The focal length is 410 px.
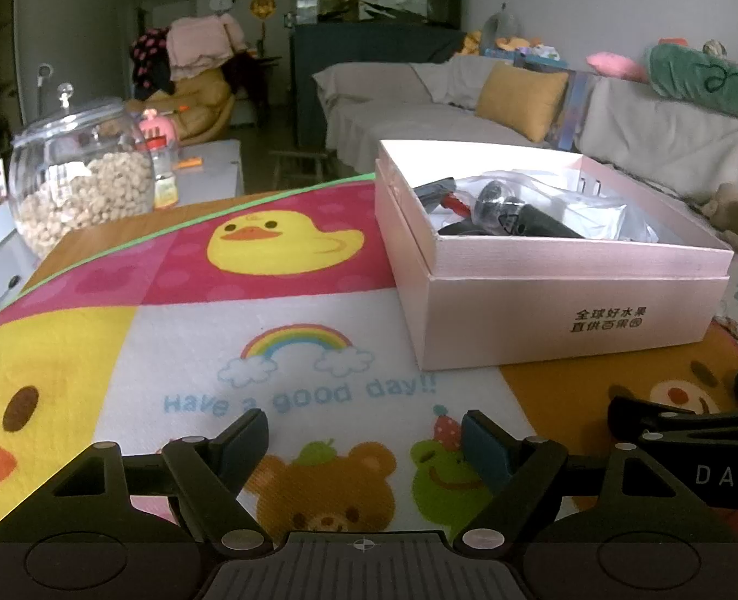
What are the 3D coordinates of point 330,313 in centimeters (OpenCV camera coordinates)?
(-2.1, 0.8, 22.9)

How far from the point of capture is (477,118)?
140.7cm

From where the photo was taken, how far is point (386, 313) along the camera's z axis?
0.755 feet

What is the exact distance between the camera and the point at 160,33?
187.5 centimetres

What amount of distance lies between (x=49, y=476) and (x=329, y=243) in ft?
0.795

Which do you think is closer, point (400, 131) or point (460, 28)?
point (400, 131)

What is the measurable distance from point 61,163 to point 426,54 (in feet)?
6.701

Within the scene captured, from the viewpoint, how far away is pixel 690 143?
70.9cm

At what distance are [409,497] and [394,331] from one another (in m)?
0.098

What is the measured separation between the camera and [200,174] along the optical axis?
3.070ft

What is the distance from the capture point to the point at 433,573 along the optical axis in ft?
0.166

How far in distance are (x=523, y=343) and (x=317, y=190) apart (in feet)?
0.936

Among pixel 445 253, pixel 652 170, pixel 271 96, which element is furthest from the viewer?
pixel 271 96

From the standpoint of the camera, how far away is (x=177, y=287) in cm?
25.0

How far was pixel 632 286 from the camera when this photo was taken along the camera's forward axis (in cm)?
17.3

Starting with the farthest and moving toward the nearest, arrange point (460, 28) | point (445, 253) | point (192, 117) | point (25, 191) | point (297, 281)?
1. point (460, 28)
2. point (192, 117)
3. point (25, 191)
4. point (297, 281)
5. point (445, 253)

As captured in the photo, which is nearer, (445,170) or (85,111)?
(445,170)

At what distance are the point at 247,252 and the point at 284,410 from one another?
15.9 cm

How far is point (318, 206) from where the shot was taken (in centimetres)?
37.2

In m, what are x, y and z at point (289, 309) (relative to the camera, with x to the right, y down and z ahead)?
(-0.045, 0.005, 0.231)

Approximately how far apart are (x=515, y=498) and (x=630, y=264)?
0.486 ft

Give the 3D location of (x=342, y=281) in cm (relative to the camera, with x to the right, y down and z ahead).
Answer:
(-1.6, -1.2, 25.8)

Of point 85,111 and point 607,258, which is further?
point 85,111
